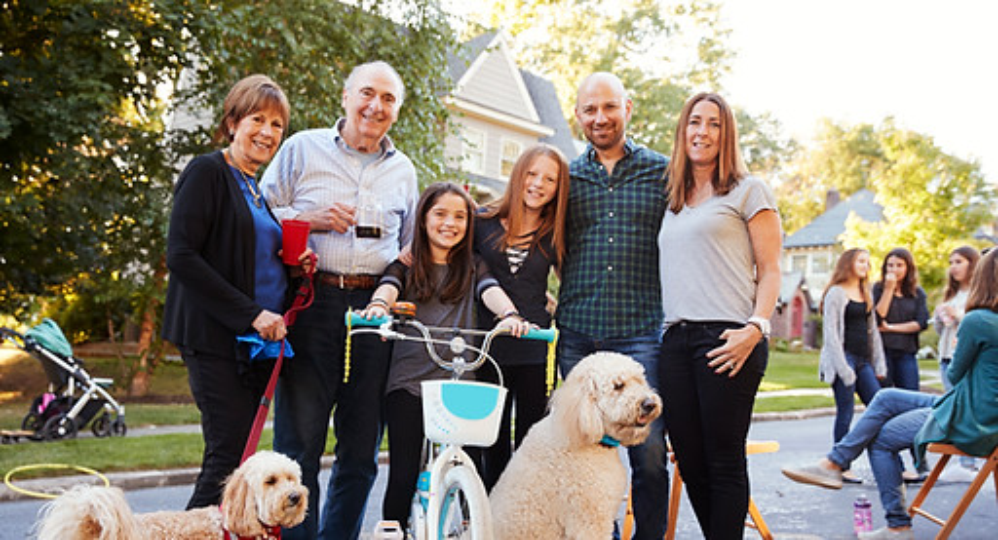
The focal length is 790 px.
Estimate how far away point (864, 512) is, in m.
5.711
